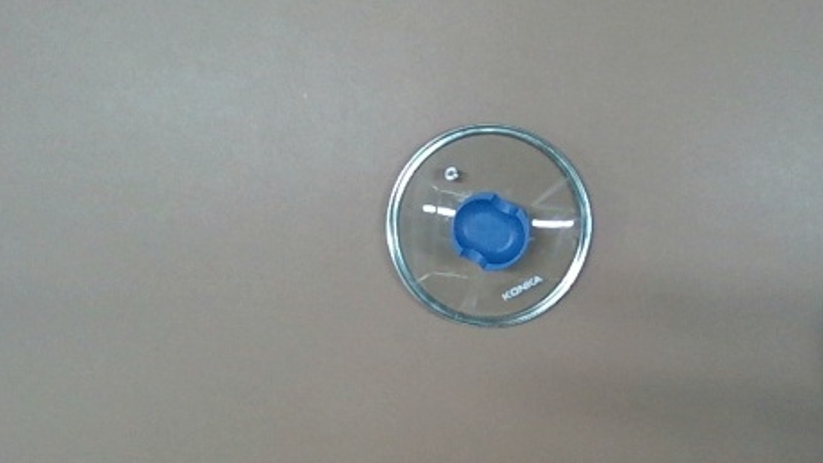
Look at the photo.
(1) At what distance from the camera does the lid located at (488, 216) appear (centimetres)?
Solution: ~53.7 cm
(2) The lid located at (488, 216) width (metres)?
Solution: ~0.172 m
